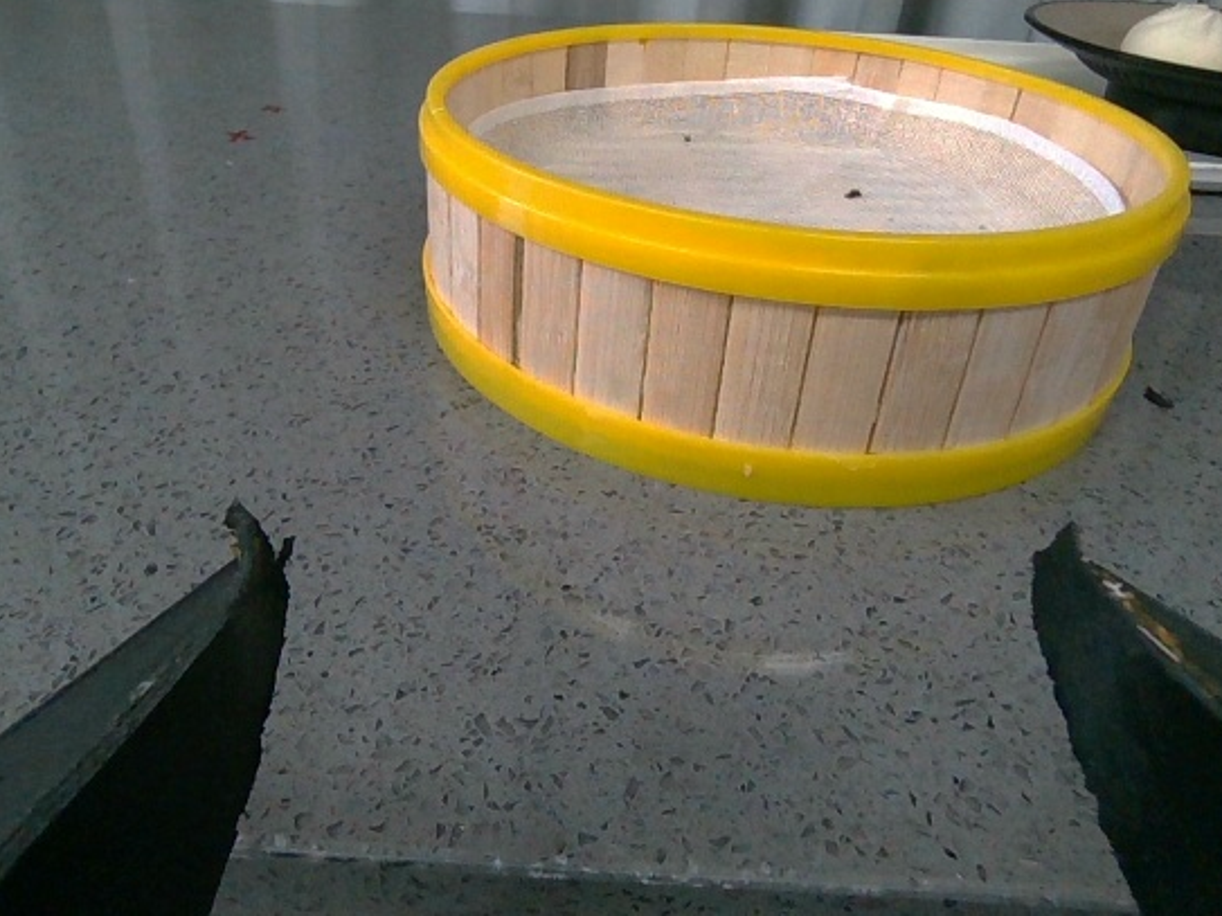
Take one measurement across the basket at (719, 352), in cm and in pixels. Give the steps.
Actual size: about 18.2 cm
Opposite edges: (428, 229), (1144, 301)
Size in pixels = sqrt((1144 - 428)^2 + (301 - 229)^2) = 720 px
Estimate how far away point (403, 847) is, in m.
0.141
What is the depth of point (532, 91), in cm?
33.7
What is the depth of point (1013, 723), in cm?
16.6
